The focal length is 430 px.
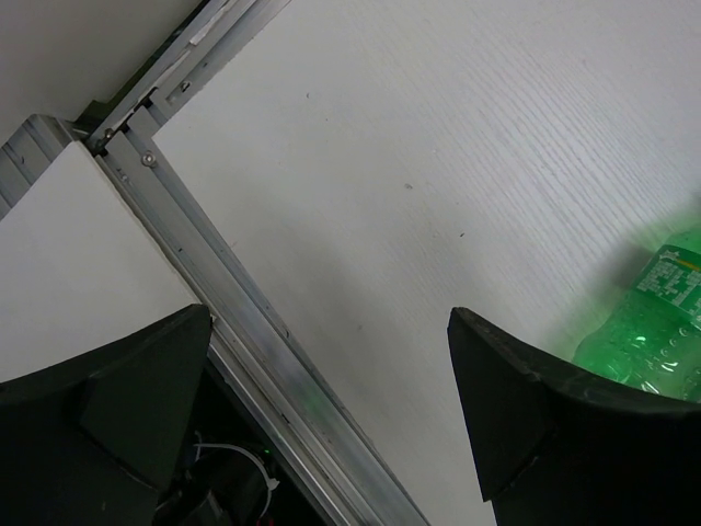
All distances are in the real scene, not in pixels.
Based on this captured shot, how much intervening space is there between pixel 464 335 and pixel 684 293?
0.158m

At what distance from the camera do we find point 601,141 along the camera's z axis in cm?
26.2

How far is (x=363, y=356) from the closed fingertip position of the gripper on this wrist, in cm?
17.0

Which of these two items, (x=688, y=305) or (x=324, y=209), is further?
(x=324, y=209)

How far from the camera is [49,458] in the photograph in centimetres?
7.2

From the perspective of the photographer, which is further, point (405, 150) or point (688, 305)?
point (405, 150)

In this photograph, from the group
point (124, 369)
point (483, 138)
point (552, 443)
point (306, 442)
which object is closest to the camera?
point (552, 443)

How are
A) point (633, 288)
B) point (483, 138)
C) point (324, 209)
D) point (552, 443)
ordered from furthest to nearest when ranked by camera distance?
point (324, 209)
point (483, 138)
point (633, 288)
point (552, 443)

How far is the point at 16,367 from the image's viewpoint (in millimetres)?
380

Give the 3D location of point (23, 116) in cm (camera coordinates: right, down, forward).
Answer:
(-26.0, -12.3, 34.6)

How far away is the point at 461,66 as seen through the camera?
276mm

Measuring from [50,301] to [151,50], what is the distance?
9.25 inches

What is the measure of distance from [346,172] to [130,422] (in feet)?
0.764

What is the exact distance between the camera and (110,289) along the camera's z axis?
35.1 centimetres

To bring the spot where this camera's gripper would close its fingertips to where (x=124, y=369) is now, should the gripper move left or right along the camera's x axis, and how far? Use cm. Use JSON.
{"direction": "left", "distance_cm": 4.3}

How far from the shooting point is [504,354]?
98 mm

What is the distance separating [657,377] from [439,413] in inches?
5.28

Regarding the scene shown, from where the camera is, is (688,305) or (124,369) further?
(688,305)

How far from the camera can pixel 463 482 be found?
0.999 ft

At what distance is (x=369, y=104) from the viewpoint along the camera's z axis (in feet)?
0.958

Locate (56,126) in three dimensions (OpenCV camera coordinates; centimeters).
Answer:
(-24.4, -12.0, 36.3)

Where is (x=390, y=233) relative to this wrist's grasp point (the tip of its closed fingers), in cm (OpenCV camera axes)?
(3.9, -4.0, 14.9)

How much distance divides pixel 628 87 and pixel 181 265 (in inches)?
13.32

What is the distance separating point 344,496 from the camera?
0.337 m

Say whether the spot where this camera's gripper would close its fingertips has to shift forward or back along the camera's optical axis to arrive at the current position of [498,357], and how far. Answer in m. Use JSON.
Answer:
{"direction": "back", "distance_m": 0.050}

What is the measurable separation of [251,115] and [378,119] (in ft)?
0.308

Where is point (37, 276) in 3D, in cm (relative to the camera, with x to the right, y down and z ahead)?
(-26.2, 0.8, 36.6)
